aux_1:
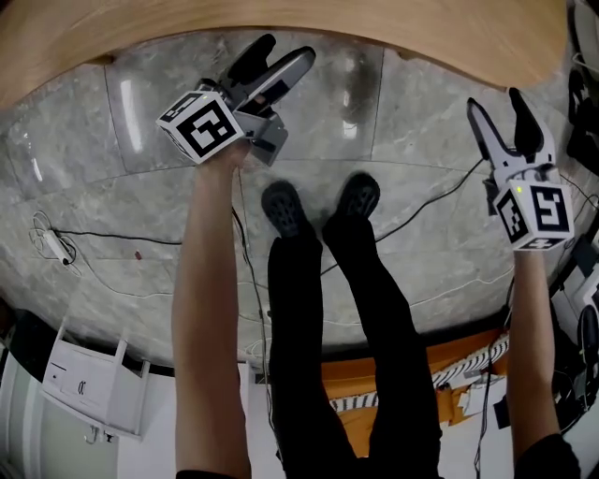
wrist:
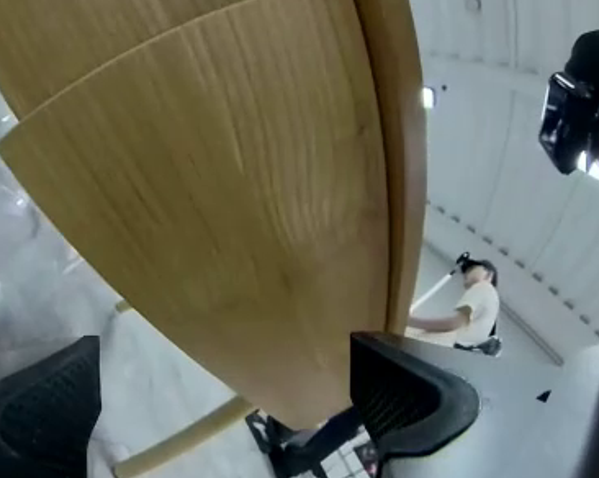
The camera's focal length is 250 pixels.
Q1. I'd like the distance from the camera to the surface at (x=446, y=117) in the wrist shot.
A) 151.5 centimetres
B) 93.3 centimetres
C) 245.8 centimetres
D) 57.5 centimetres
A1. C

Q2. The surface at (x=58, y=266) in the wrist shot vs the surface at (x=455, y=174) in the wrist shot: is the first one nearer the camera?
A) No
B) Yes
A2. B

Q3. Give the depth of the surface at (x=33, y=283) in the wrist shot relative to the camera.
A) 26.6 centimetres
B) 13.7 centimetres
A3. A

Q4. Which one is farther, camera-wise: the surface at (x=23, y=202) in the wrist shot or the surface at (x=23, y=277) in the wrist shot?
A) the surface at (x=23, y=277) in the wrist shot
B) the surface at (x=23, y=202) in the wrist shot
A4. B

